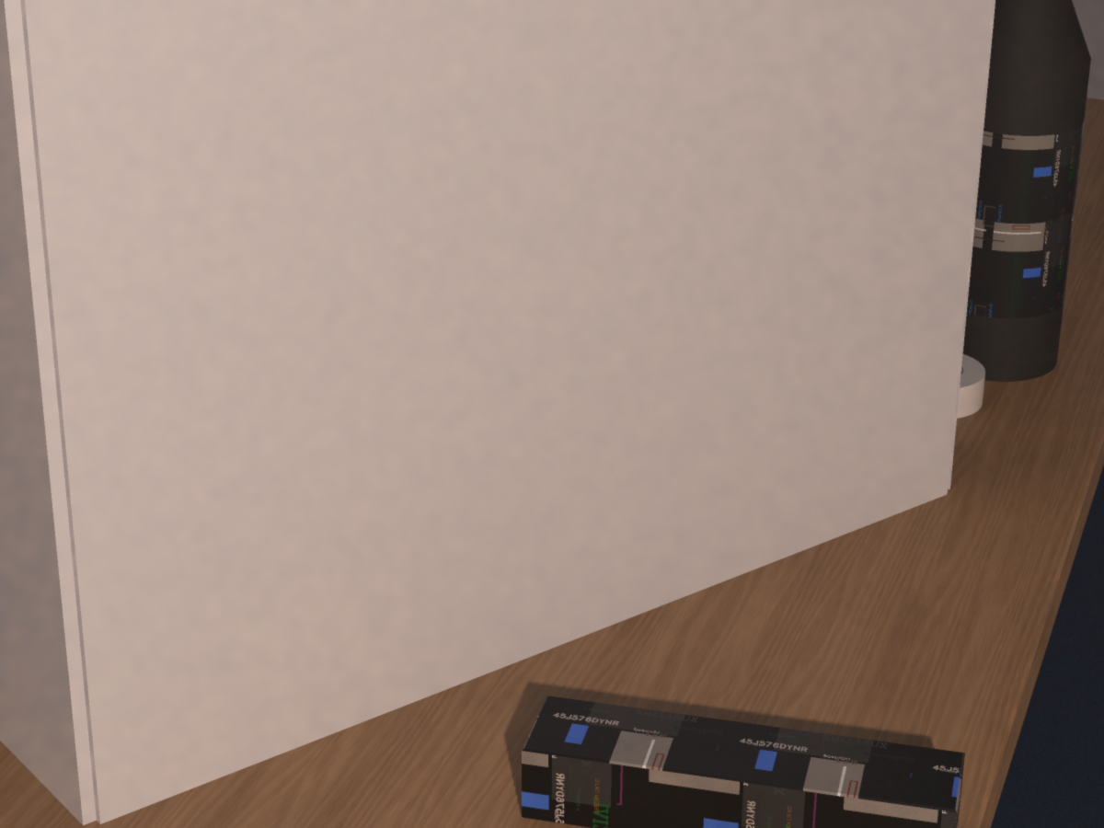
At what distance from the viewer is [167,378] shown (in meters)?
0.875

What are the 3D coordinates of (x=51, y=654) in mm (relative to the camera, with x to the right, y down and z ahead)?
(-199, 96, 909)

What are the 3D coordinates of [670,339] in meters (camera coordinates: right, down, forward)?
(0.054, -0.034, 1.036)

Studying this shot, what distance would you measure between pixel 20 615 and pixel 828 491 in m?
0.417

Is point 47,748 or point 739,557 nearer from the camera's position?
point 47,748

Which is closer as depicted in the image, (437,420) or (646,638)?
(437,420)

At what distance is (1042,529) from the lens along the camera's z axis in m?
1.168

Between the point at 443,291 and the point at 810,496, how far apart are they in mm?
274

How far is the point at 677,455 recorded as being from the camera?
106.5 centimetres

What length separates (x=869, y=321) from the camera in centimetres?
111.6

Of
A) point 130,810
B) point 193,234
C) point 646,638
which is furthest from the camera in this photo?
point 646,638

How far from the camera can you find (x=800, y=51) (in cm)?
102.3

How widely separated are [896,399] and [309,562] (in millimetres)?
346

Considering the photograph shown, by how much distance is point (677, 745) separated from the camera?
925 mm

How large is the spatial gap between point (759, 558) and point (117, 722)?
0.351 meters

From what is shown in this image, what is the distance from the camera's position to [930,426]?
117.4 cm

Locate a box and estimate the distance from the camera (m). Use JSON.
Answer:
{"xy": [725, 774], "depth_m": 0.907}

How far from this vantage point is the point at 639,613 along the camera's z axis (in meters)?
1.087
